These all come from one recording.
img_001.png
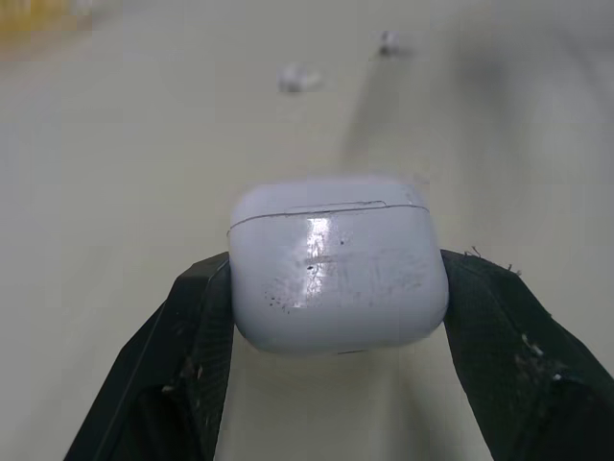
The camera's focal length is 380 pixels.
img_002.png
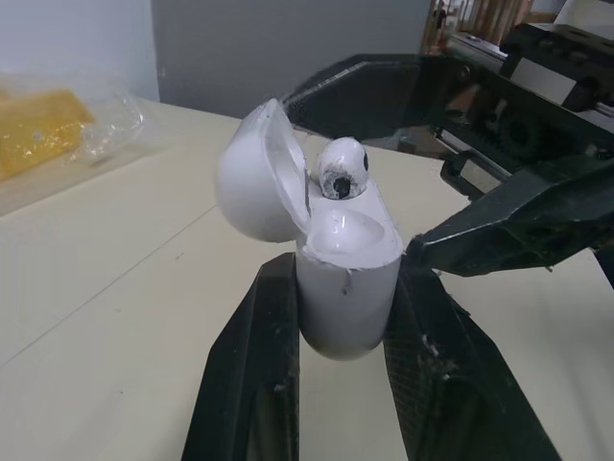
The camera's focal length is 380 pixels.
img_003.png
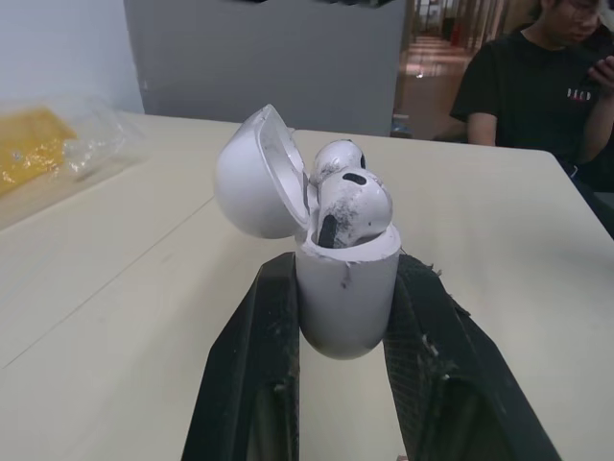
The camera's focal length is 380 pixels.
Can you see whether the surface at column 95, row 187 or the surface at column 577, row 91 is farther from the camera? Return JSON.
{"estimate": "surface at column 577, row 91"}
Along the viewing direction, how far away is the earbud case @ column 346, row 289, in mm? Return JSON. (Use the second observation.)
{"estimate_mm": 68}
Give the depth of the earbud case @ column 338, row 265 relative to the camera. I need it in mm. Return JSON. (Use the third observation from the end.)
{"estimate_mm": 83}
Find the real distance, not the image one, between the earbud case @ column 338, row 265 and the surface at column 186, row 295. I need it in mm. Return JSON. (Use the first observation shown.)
{"estimate_mm": 32}
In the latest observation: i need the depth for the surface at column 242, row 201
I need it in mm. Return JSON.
{"estimate_mm": 70}
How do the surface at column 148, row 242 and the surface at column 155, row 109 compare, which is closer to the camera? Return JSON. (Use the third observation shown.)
{"estimate": "surface at column 148, row 242"}
